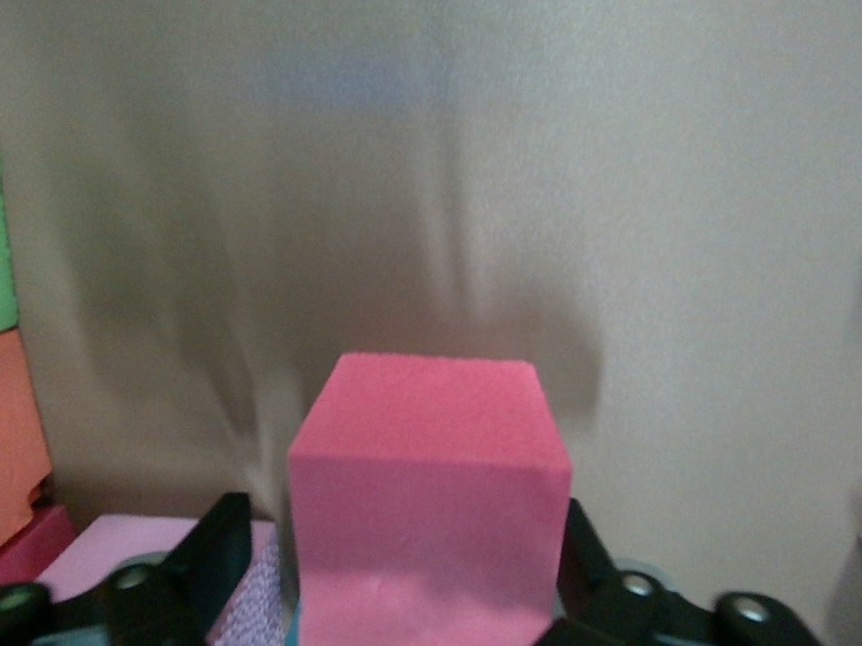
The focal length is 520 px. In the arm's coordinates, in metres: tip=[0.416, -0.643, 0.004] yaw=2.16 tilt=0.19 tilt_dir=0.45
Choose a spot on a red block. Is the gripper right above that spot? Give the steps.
Red block: pixel (427, 498)
Going straight down, the gripper lands at: (405, 502)
Error right in the image ≈ 0.011 m
Error up in the image ≈ 0.041 m
Image right, in the arm's axes = (cos(yaw), sin(yaw)) = (cos(2.16), sin(2.16)) = (-0.556, 0.831)
Image up, in the arm's axes = (-sin(yaw), cos(yaw)) = (-0.831, -0.556)
Move = error right · image right + error up · image up = 0.011 · (-0.556, 0.831) + 0.041 · (-0.831, -0.556) = (-0.040, -0.014) m
New position = tip + move = (0.416, -0.643) + (-0.040, -0.014) = (0.376, -0.657) m
Length of the move = √((-0.040)² + (-0.014)²) = 0.042 m
Lined up (within 0.02 m)? 0.042 ≥ 0.02, so no
